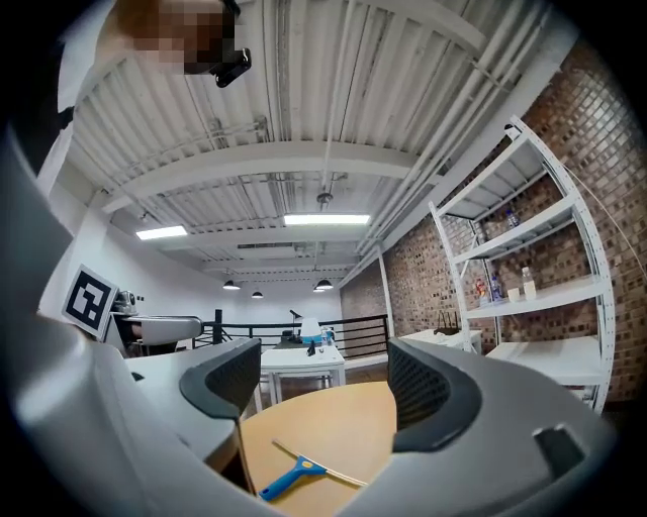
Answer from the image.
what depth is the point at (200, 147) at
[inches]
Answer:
About 51.5 in
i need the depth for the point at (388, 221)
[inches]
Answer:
About 99.6 in
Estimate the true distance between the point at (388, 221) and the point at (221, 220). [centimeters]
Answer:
About 324.2 cm
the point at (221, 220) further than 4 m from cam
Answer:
No
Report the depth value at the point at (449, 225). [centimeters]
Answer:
About 164.2 cm
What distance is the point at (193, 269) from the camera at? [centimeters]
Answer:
About 389.1 cm
